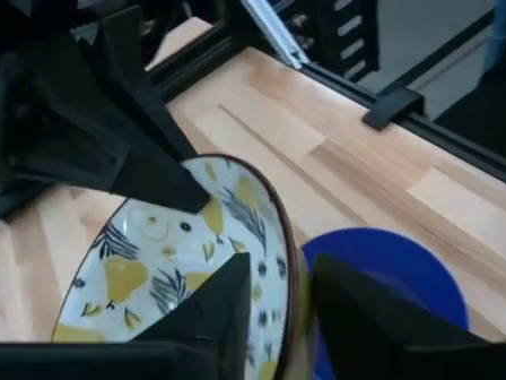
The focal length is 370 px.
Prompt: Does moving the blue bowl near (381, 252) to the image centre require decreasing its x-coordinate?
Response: Yes.

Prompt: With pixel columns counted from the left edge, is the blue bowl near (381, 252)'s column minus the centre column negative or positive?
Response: Positive.

